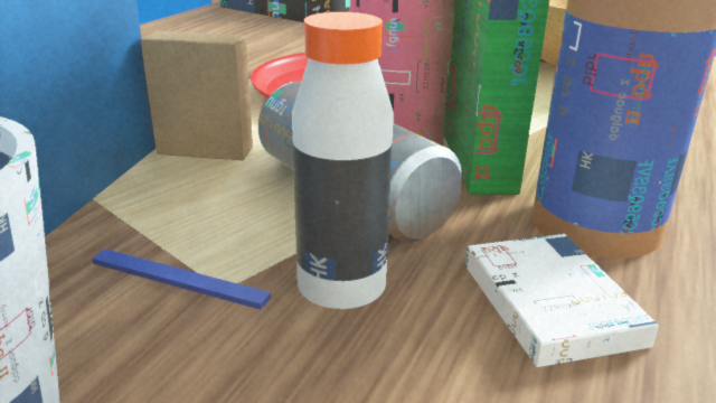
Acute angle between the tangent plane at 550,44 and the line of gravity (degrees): 33°
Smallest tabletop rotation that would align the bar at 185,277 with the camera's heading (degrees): 69°
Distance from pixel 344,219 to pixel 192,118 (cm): 19.0 cm
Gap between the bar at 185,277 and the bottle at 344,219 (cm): 1.4 cm
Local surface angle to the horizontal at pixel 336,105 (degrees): 72°
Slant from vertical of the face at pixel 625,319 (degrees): 90°
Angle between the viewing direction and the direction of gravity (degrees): 62°
